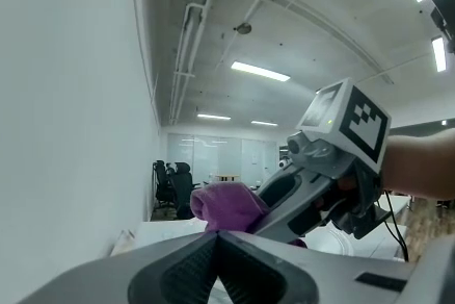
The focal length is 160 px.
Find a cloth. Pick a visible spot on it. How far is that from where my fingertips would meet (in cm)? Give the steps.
Where the fingertips would meet: pixel (223, 228), depth ~ 11.0 cm
Cloth: pixel (228, 205), depth ~ 13.5 cm
Ahead = object depth - fingertip depth = 13.5 - 11.0 = 2.5 cm
Right of the fingertips ~ 0.5 cm
Down from the fingertips ~ -0.9 cm
Total distance = sqrt(ahead**2 + right**2 + down**2) = sqrt(2.5**2 + 0.5**2 + (-0.9)**2) = 2.7 cm
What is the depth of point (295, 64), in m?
3.240
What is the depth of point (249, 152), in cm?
566.6
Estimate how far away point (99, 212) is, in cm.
59.7
